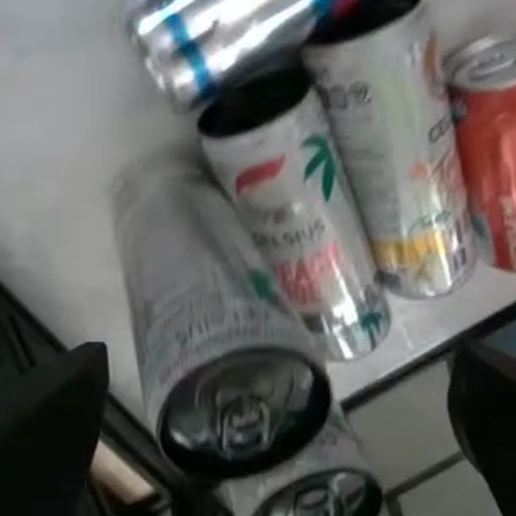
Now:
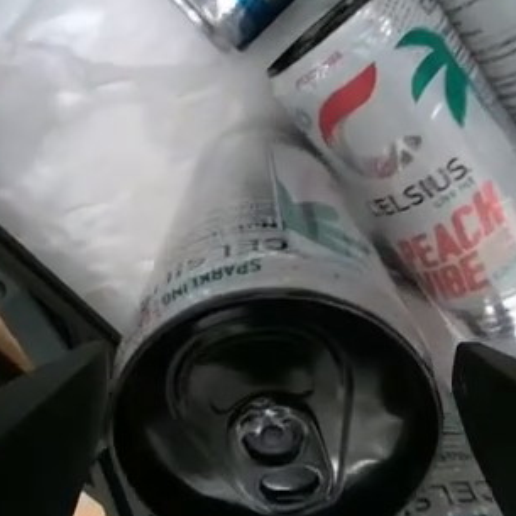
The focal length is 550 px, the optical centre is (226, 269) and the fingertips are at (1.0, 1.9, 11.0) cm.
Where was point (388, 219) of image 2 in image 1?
[267, 249]
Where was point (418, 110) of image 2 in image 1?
[304, 188]
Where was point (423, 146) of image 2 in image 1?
[302, 210]
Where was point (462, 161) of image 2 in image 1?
[323, 223]
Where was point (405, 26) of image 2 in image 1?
[307, 131]
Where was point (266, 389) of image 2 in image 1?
[242, 392]
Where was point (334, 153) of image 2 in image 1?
[240, 200]
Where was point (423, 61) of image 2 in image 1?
[314, 156]
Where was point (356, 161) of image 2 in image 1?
[255, 210]
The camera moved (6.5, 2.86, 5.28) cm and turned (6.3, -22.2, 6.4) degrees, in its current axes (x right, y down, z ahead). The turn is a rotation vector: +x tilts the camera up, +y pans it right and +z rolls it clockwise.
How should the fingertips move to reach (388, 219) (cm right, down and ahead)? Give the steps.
Match in image 1: (267, 249)
Lens distortion: small
With the camera's turn undone = (267, 249) rotated by (-6.3, 22.2, -6.4) degrees = (500, 293)
Disparity in x = 500 - 388 = 112 px
Pixels from centre = 500 - 226 = 274 px
Depth = (focal length * move right - pixels from centre * move ahead) / disparity = (550 * 6.5 - 274 * 5.28) / 112 = (3575 - 1446.72) / 112 = 2128.28 / 112 = 19.0 cm
Right of the camera = (x - centre x) * depth / focal length = (388 - 226) * 19.0 / 550 = 5.6 cm
Down from the camera = (y - centre y) * depth / focal length = (219 - 269) * 19.0 / 550 = -1.7 cm
From the fingertips = (right, down, depth) - fingertips = (5.6, -1.7, 19.0) - (1.0, 1.9, 11.0) = (4.6, -3.6, 8.0) cm
Between the fingers? no
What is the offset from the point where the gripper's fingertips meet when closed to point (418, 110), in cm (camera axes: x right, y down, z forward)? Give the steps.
Match in image 1: (304, 188)
Lens distortion: small
With the camera's turn undone = (304, 188) rotated by (-6.3, 22.2, -6.4) degrees = (536, 220)
Disparity in x = 536 - 418 = 118 px
Pixels from centre = 536 - 226 = 310 px
Depth = (focal length * move right - pixels from centre * move ahead) / disparity = (550 * 6.5 - 310 * 5.28) / 118 = (3575 - 1636.8) / 118 = 1938.2 / 118 = 16.4 cm
Right of the camera = (x - centre x) * depth / focal length = (418 - 226) * 16.4 / 550 = 5.7 cm
Down from the camera = (y - centre y) * depth / focal length = (110 - 269) * 16.4 / 550 = -4.7 cm
From the fingertips = (right, down, depth) - fingertips = (5.7, -4.7, 16.4) - (1.0, 1.9, 11.0) = (4.7, -6.6, 5.4) cm
Between the fingers? no
